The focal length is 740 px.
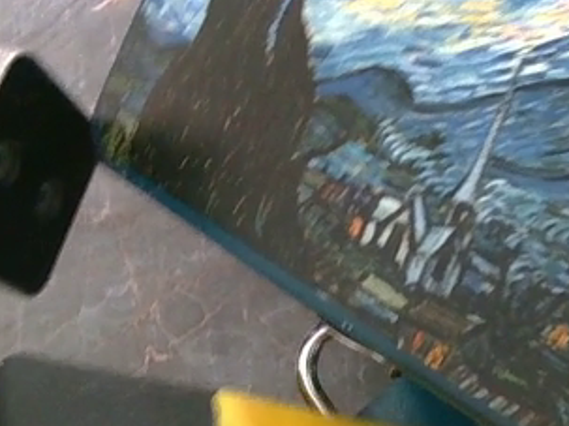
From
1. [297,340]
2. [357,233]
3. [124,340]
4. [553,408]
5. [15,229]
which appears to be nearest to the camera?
[553,408]

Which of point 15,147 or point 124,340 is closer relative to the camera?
point 15,147

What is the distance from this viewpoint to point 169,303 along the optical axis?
0.253 meters

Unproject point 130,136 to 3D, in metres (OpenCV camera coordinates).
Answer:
(-0.032, -0.016, 0.158)

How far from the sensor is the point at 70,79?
0.337 metres

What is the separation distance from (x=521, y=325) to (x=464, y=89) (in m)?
0.035

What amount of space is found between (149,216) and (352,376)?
11.1cm

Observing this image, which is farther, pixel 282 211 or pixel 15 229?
pixel 15 229

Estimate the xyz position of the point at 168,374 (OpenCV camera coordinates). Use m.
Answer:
(-0.037, 0.053, 0.245)

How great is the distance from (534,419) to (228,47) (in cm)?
8.9

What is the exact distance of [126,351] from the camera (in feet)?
0.861

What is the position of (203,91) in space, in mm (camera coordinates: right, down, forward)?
(-15, -24, 144)

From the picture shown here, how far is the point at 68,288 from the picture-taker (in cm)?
29.6

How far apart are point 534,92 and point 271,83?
2.00 inches

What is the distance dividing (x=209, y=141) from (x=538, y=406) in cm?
7.8

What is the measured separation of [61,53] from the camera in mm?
349

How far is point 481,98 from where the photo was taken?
0.333ft

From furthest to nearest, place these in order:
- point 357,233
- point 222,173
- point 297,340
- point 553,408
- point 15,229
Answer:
point 297,340
point 15,229
point 222,173
point 357,233
point 553,408

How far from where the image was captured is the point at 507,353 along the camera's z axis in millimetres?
92

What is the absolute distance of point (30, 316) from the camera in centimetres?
30.9

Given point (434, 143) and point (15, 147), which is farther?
point (15, 147)

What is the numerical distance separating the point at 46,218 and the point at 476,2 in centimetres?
10.6

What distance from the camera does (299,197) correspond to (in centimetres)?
12.1
